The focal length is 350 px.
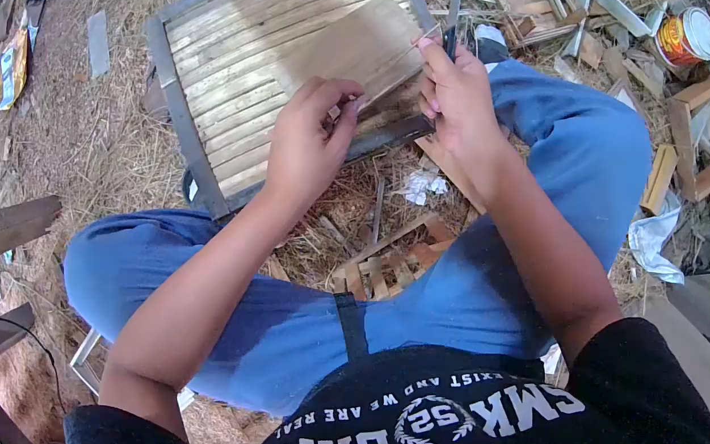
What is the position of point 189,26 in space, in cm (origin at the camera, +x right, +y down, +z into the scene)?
(-25.2, -27.9, 41.3)

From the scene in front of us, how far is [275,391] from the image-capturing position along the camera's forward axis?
37.6cm

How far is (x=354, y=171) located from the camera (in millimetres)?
794

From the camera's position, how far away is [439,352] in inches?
15.48

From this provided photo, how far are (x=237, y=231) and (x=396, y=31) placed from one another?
0.308 m

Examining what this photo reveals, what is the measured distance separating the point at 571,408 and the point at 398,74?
398mm

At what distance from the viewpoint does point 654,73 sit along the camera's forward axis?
802mm

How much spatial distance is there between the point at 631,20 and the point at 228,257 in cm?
120.9

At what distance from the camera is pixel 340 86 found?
0.330m

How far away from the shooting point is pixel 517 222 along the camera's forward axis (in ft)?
1.128

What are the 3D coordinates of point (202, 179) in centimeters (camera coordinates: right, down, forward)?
(-21.1, -5.5, 44.4)

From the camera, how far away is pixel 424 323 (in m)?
0.416

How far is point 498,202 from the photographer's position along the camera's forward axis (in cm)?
34.5

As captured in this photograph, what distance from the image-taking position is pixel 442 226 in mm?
735

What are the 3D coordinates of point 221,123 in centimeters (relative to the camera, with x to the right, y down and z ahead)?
(-18.7, -13.2, 44.4)

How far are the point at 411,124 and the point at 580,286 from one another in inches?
12.44

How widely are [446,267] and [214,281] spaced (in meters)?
0.296
